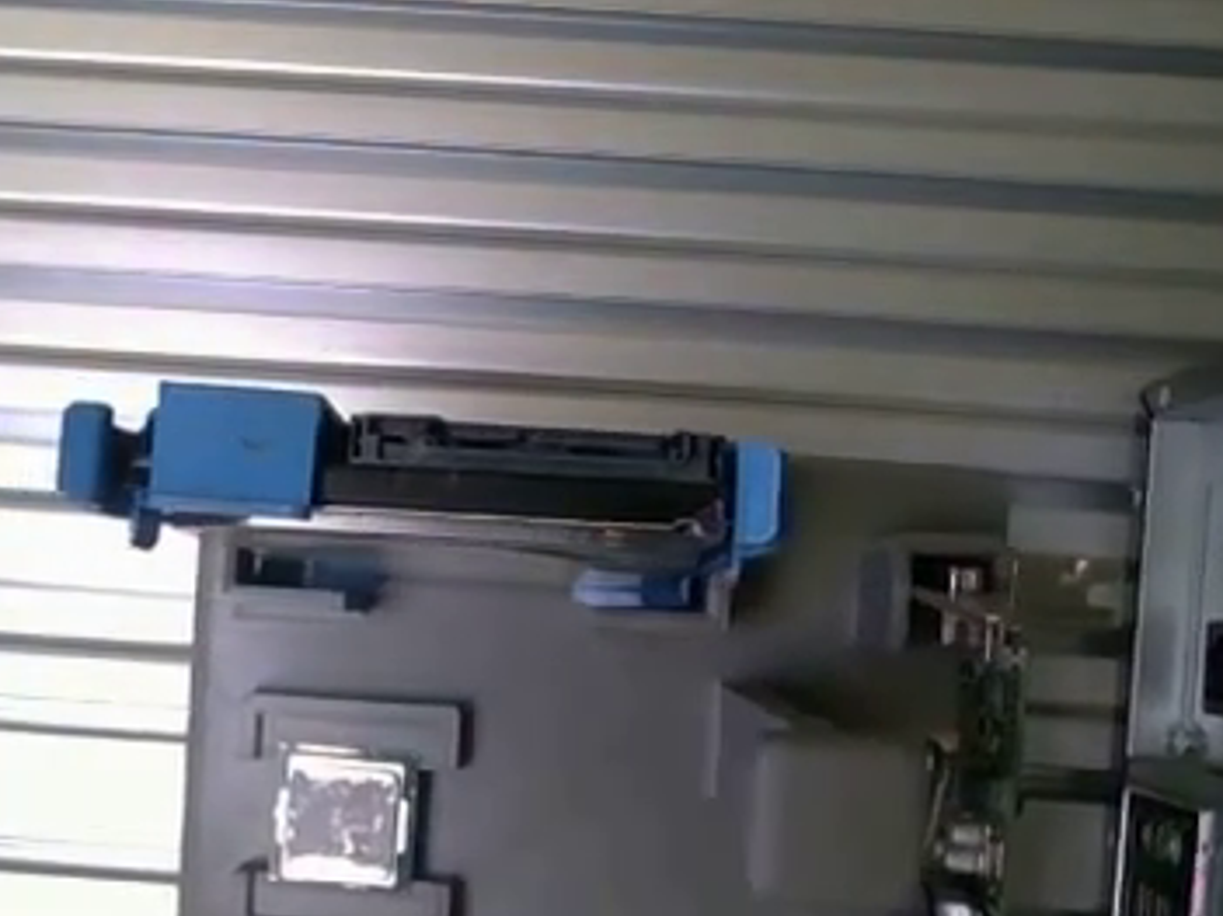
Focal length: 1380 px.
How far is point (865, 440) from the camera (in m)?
0.37
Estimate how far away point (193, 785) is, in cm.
37.2
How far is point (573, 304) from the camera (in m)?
0.38
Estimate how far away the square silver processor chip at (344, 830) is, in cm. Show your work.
Actual size ≈ 3.5 cm
Endpoints: (344, 754), (344, 886)
Size in the image = 886 − 754 = 132 px
Distance from the camera = focal length × actual size ÷ size in the image = 1380 × 3.5 ÷ 132 = 36.6 cm
